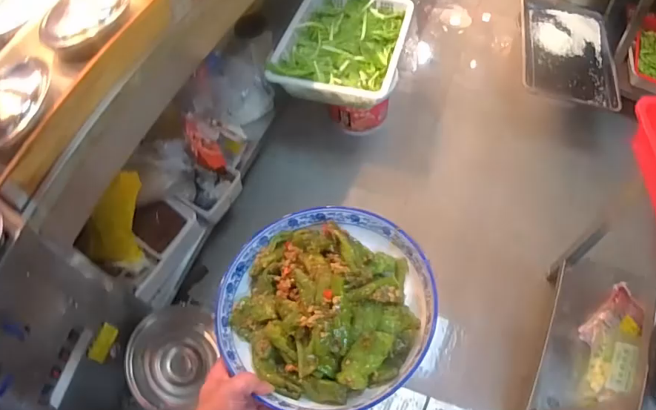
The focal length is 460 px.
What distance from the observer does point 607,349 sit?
1065mm

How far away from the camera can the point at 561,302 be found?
47.89 inches

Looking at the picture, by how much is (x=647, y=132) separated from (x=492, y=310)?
910 millimetres

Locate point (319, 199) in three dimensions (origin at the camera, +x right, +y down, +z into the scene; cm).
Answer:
(-3.0, -2.0, 166.2)

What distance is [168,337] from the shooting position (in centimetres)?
117.6

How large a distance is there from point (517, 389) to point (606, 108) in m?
1.07

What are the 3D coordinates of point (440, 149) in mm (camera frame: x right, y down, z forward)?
(441, -215, 1751)

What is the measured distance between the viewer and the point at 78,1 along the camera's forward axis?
0.83m

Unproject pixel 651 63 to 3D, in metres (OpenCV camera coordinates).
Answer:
(1.327, -0.568, 1.478)

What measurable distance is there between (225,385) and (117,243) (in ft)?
3.06

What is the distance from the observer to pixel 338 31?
153.4 centimetres

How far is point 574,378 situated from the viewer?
1109 mm

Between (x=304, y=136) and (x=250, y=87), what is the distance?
1.030 feet

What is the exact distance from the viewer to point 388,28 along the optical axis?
1531mm

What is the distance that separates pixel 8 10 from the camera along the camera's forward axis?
92.5cm

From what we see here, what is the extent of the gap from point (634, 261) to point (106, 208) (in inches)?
63.83

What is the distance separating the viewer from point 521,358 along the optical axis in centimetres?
134.0
